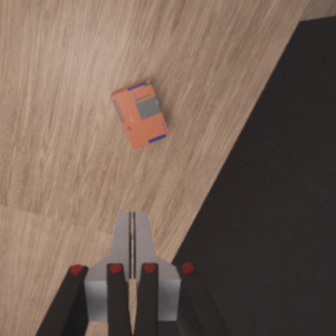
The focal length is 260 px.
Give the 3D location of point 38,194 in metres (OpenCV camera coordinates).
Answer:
(-0.239, 0.049, 0.453)

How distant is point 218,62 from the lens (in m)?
0.394

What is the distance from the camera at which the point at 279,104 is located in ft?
3.261

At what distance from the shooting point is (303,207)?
2.437 feet

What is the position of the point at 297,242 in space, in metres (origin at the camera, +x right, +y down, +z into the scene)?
(0.331, 0.193, 0.727)

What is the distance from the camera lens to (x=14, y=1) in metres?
0.327

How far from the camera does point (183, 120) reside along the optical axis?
0.425 meters

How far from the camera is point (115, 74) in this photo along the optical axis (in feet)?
1.255

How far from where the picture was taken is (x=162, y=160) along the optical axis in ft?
1.481

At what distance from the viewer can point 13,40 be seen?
0.346 m

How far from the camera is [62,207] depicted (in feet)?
1.542

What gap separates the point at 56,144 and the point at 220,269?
826mm

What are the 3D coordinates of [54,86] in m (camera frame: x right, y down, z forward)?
(-0.174, -0.125, 0.379)
